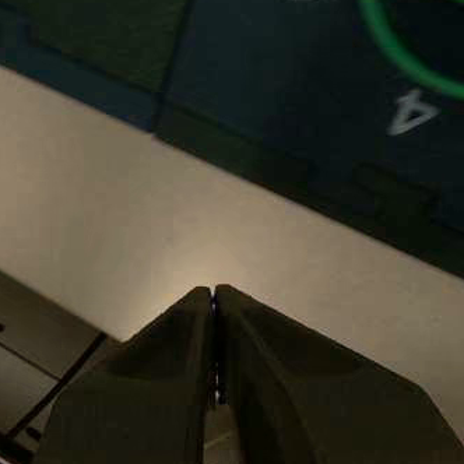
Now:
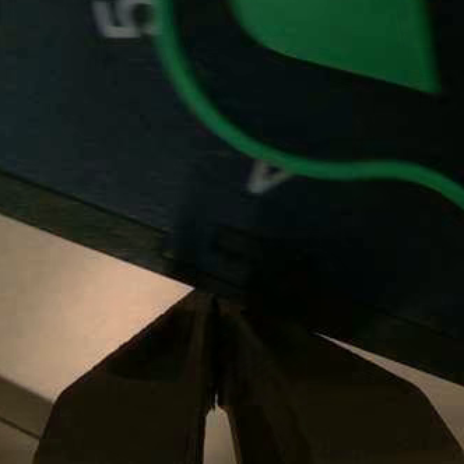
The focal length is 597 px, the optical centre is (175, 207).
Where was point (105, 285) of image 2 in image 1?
[235, 245]
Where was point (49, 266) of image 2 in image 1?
[182, 225]
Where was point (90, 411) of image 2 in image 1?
on the gripper
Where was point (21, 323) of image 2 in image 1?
[148, 283]
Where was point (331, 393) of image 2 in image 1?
on the gripper
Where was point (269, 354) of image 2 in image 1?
on the gripper
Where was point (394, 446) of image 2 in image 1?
on the gripper
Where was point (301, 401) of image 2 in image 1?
on the gripper
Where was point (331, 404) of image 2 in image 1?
on the gripper
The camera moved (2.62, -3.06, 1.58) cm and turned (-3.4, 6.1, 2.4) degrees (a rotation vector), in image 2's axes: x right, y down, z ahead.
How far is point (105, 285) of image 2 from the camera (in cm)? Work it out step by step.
Match in image 1: (235, 245)
Lens distortion: small
Corrected for the turn = (235, 245) rotated by (3.4, -6.1, -2.4) degrees = (172, 208)
Shift in y = 208 - 285 = -77 px
Pixels from centre = 208 - 207 = 1 px
Depth = (focal length × move down - pixels from centre × move ahead) / shift = (597 × (-3.06) - 1 × 1.58) / (-77) = (-1826.82 - 1.58) / (-77) = -1828.4 / (-77) = 23.7 cm
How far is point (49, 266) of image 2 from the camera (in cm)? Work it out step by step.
Match in image 1: (182, 225)
Lens distortion: small
Corrected for the turn = (182, 225) rotated by (3.4, -6.1, -2.4) degrees = (118, 191)
Shift in y = 191 - 266 = -75 px
Pixels from centre = 191 - 207 = -16 px
Depth = (focal length × move down - pixels from centre × move ahead) / shift = (597 × (-3.06) - (-16) × 1.58) / (-75) = (-1826.82 - (-25.28)) / (-75) = -1801.54 / (-75) = 24.0 cm
